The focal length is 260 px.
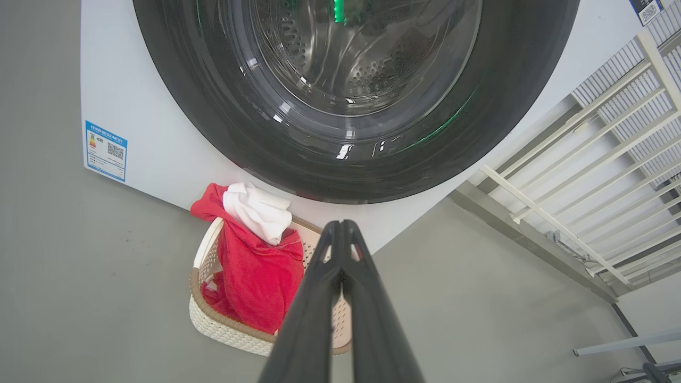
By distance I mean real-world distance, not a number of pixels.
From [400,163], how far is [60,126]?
0.623 m

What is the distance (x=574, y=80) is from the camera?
0.332m

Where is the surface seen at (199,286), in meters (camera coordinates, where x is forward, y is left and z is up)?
(0.409, 0.225, -0.133)

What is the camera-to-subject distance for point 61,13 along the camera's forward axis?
0.570m

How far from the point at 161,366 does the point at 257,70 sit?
458mm

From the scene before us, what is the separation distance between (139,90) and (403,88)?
379 millimetres

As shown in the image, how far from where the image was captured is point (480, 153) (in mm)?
382

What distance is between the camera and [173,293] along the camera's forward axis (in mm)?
437

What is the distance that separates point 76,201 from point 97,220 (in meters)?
0.046

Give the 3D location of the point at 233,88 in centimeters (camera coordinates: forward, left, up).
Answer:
(37.0, 15.4, 16.7)

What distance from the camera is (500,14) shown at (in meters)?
0.300

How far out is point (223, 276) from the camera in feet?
1.552

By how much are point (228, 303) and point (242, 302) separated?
36 mm

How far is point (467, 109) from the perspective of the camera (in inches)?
14.50

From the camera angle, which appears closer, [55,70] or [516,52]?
[516,52]

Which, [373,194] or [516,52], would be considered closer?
[516,52]

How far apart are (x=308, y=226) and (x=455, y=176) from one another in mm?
302

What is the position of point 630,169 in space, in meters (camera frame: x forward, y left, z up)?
(1.257, -1.487, 0.177)

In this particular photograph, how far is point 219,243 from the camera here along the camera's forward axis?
1.541ft

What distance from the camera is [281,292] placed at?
482 mm

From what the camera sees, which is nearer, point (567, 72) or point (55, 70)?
point (567, 72)
